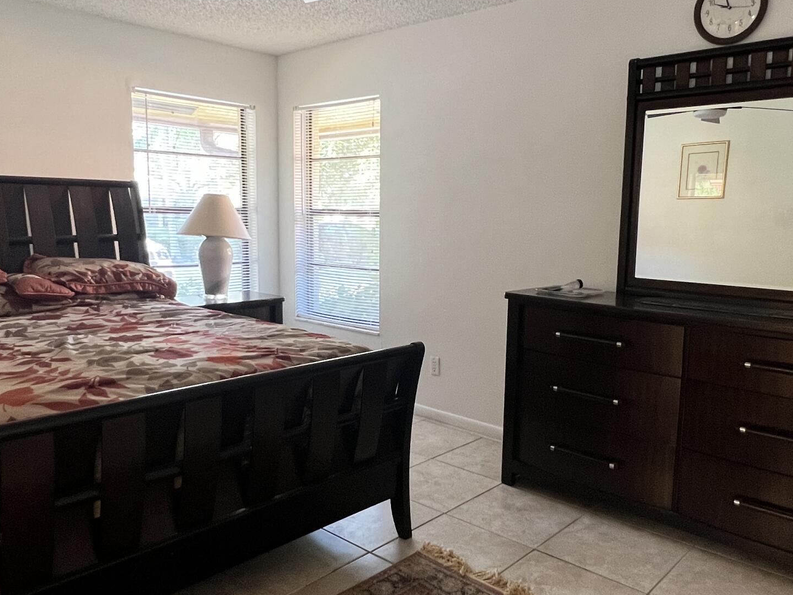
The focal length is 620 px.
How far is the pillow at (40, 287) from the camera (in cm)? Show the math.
Edges: (8, 276), (73, 297)
Real size ~ 37.7 cm
Apparent size = sqrt((73 - 8)**2 + (297 - 276)**2) = 68 px
Depth = focal length * real size / apparent size = 620 * 37.7 / 68 = 343.7 cm
